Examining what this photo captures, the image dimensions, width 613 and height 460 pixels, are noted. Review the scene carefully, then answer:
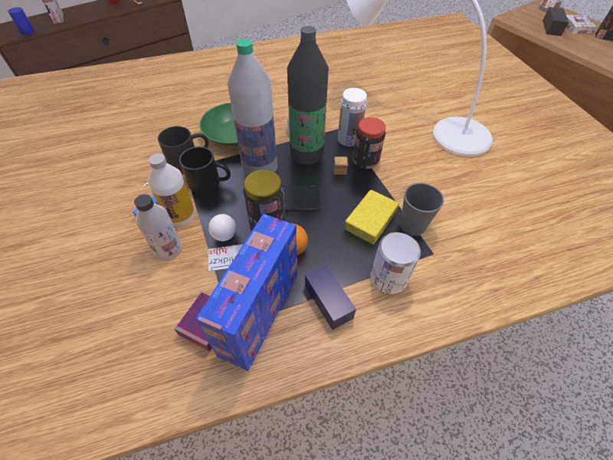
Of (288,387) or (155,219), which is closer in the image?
(288,387)

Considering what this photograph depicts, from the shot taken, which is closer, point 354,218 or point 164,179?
point 164,179

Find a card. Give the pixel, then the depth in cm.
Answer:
[222,257], 76.7 cm

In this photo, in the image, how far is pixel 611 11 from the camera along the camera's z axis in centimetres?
125.7

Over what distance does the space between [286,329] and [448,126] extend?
2.339 feet

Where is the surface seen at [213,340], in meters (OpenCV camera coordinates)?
(-0.142, 0.168, 0.562)

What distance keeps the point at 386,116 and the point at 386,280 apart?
0.570m

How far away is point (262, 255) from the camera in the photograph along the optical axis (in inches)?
22.61

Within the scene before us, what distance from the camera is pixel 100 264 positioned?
0.758 meters

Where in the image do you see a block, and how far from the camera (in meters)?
(340,165), 0.890 meters

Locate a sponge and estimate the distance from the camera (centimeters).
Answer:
[371, 217], 78.8 centimeters

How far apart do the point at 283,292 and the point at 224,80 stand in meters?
0.789

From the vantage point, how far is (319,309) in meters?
0.696

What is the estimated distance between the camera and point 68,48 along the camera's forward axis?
170.2cm

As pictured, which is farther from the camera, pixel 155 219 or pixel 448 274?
pixel 448 274

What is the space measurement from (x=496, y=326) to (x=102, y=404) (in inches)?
27.51

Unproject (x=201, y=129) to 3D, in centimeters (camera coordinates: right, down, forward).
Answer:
(-27.2, -26.2, 95.9)

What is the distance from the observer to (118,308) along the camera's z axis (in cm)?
69.9

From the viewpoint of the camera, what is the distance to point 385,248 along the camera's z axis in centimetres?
65.1

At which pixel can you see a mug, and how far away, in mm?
(177,139), 917 mm

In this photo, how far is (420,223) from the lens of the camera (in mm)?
759
